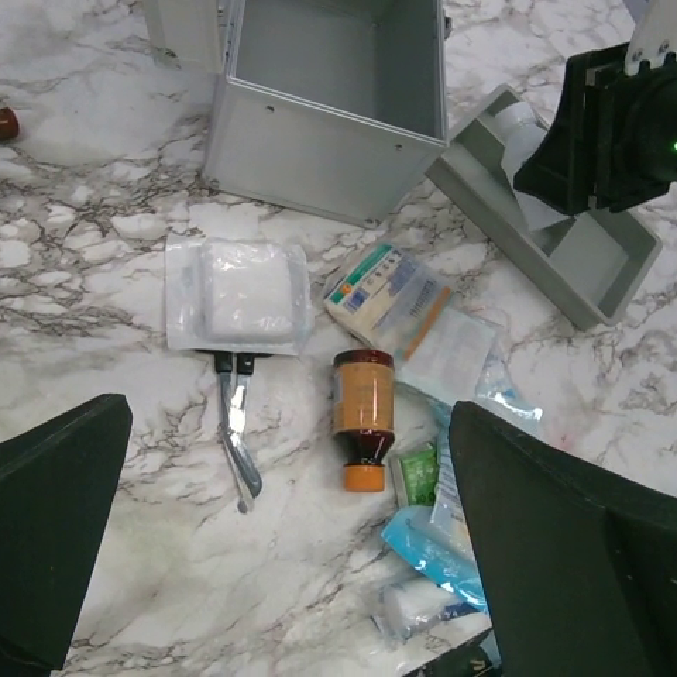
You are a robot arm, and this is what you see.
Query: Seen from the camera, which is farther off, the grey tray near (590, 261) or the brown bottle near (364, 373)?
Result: The grey tray
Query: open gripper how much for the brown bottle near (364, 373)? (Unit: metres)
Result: Around 0.041 meters
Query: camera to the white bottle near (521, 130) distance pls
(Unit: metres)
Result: Around 0.439 meters
